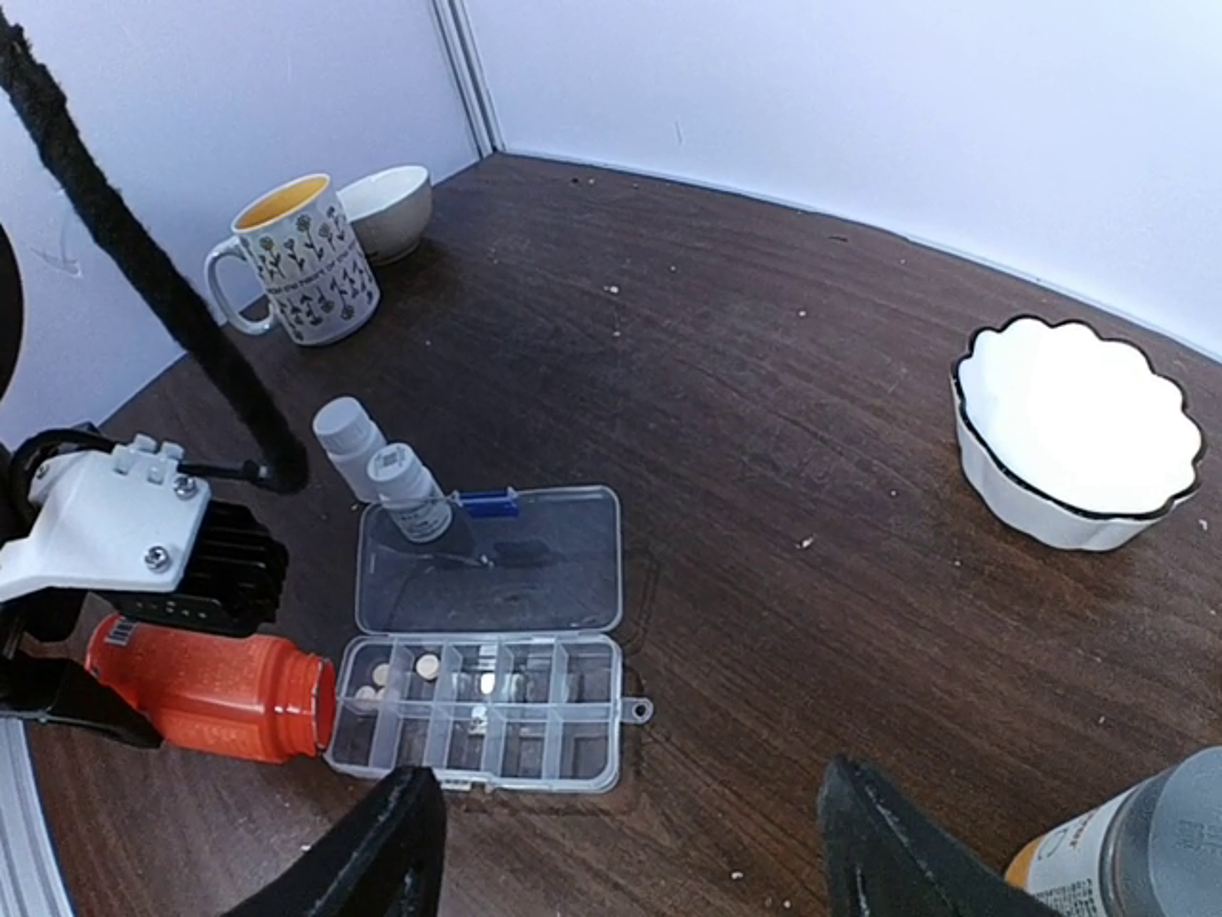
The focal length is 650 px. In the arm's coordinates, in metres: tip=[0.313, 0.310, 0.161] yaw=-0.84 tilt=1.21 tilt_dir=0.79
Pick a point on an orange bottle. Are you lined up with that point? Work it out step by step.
Orange bottle: at (252, 698)
Spot straight below the gripper: (699, 894)
Gap right in the image ≈ -0.154 m
Gap up in the image ≈ 0.054 m
Image right, in the arm's axes = (cos(yaw), sin(yaw)) = (cos(-0.84), sin(-0.84)) = (0.667, -0.745)
Image up, in the arm's axes = (-sin(yaw), cos(yaw)) = (0.745, 0.667)
Move = gap right · image right + gap up · image up = -0.154 · (0.667, -0.745) + 0.054 · (0.745, 0.667) = (-0.062, 0.151) m
Goal = tip + move = (0.313, 0.310) + (-0.062, 0.151) = (0.251, 0.461) m
Distance to move = √((-0.062)² + 0.151²) = 0.163 m
Lined up (within 0.02 m)? 0.163 ≥ 0.02, so no
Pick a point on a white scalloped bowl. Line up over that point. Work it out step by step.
White scalloped bowl: at (1079, 440)
Spot straight below the gripper: (699, 894)
Gap right in the image ≈ 0.226 m
Gap up in the image ≈ 0.183 m
Image right, in the arm's axes = (cos(yaw), sin(yaw)) = (cos(-0.84), sin(-0.84)) = (0.667, -0.745)
Image up, in the arm's axes = (-sin(yaw), cos(yaw)) = (0.745, 0.667)
Move = gap right · image right + gap up · image up = 0.226 · (0.667, -0.745) + 0.183 · (0.745, 0.667) = (0.287, -0.046) m
Goal = tip + move = (0.313, 0.310) + (0.287, -0.046) = (0.600, 0.264) m
Distance to move = √(0.287² + (-0.046)²) = 0.291 m
Already lined up (within 0.02 m)? 0.291 ≥ 0.02, so no
